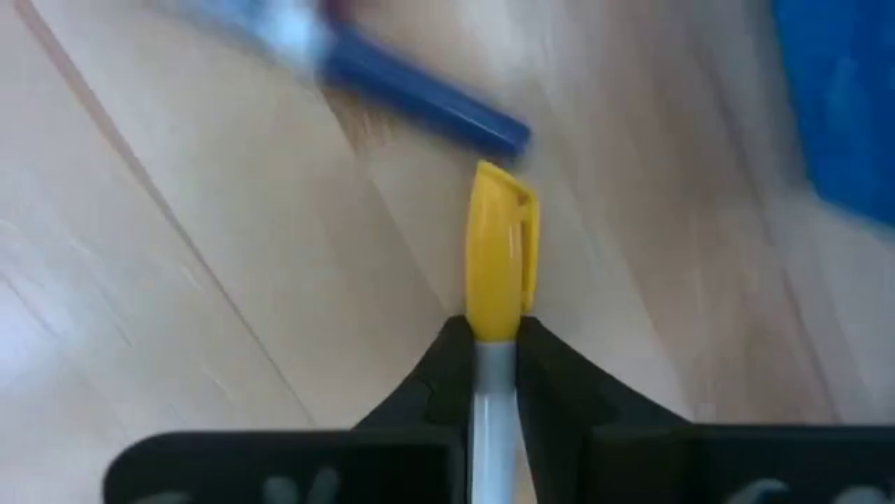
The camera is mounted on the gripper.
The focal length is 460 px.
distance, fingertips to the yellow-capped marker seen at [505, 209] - 3.2 centimetres
